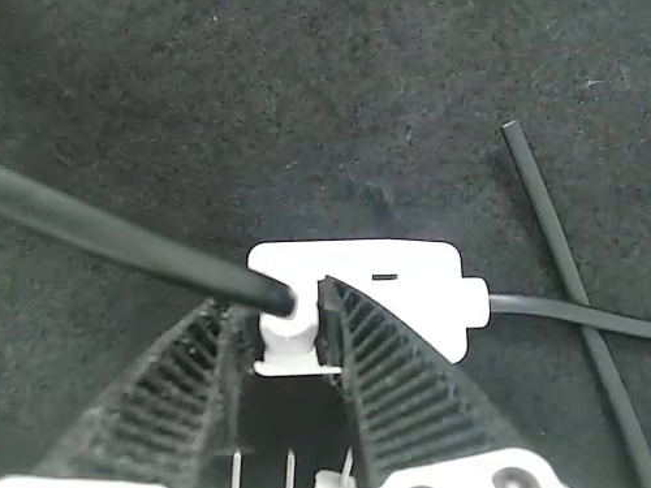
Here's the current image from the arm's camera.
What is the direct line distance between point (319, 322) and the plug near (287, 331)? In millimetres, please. About 7 mm.
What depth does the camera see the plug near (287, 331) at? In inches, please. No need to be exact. Around 5 in.
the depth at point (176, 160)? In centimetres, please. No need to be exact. Maybe 15 cm.
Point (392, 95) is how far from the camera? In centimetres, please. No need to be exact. Point (392, 95) sits about 16 cm away.
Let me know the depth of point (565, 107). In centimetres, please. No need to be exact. The depth is 16 cm.
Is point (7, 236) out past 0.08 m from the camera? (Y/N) Y
